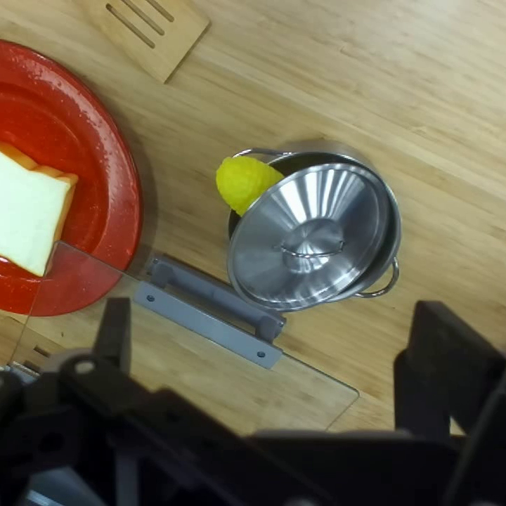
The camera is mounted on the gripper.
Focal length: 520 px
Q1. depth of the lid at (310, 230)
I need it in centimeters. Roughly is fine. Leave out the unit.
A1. 35

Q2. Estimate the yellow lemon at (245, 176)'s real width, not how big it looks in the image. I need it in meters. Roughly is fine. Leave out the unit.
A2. 0.03

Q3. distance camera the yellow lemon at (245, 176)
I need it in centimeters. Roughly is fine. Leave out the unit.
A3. 33

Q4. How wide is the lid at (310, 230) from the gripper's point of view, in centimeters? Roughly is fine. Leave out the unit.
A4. 12

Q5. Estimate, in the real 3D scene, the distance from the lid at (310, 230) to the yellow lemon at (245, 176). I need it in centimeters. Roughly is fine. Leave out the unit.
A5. 6

